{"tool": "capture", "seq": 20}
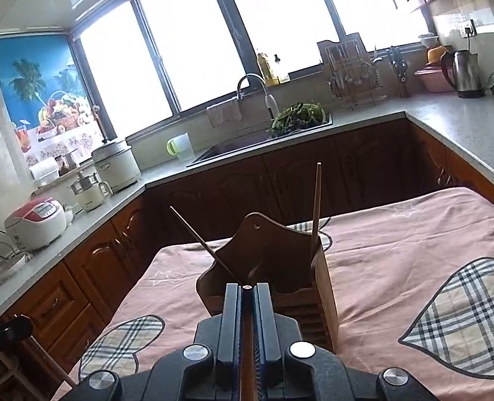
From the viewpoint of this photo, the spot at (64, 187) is 1.6 m away.
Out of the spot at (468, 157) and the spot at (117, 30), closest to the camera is the spot at (468, 157).
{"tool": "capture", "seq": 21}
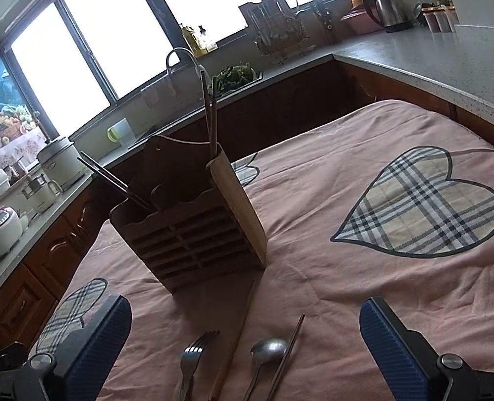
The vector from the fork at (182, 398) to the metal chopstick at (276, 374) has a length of 0.1 m.
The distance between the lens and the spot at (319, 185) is 0.4 m.
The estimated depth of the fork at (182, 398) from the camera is 0.2 m.
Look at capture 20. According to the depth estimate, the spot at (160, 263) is 0.7 m from the camera.
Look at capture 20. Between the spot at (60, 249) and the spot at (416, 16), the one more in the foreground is the spot at (60, 249).
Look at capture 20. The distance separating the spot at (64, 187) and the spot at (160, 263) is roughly 1.2 m.
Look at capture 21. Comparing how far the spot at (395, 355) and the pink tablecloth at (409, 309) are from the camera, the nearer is the spot at (395, 355).
